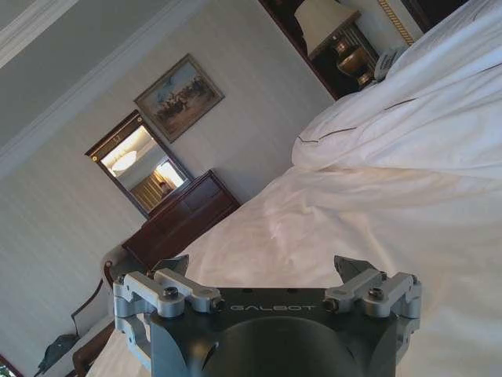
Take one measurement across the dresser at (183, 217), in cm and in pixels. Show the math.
Real span: about 113.4 cm
Edges: (134, 257), (224, 186)
Span in the image = sqrt((224 - 134)^2 + (257 - 186)^2) = 115 px
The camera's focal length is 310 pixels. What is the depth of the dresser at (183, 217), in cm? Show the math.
Distance = focal length * real span / span in the image = 310 * 113.4 / 115 = 305.7 cm
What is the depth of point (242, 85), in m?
3.387
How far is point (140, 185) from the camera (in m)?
3.396
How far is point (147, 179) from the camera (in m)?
3.396
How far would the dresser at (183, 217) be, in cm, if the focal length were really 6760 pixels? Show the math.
Distance = focal length * real span / span in the image = 6760 * 113.4 / 115 = 6665.9 cm
